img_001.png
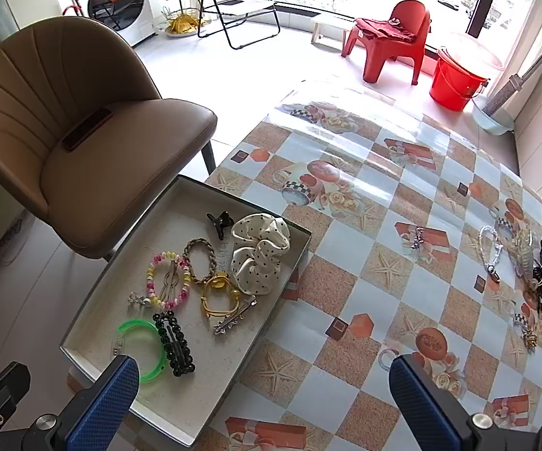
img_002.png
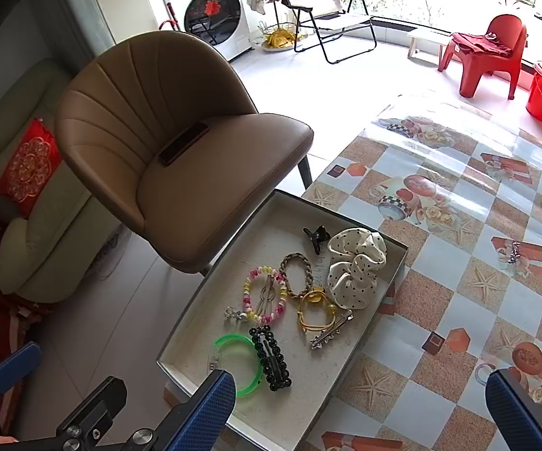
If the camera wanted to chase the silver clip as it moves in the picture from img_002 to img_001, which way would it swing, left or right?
left
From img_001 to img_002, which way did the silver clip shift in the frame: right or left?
right
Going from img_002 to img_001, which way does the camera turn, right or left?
right
